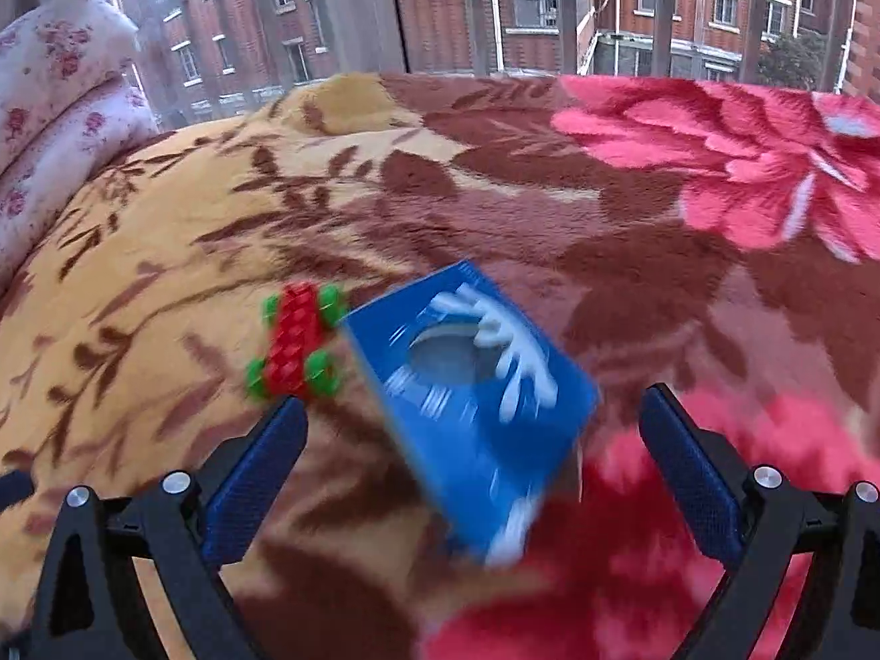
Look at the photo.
- In the real world, how wide is the blue carton? A rough figure will do.
- 5 centimetres
- Which one is closer to the lens, the floral blanket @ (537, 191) or the blue carton, in this image?
- The blue carton
- Find the real distance, not the image one, between the floral blanket and the blue carton @ (476, 405). A rough figure will do.
- 17 centimetres
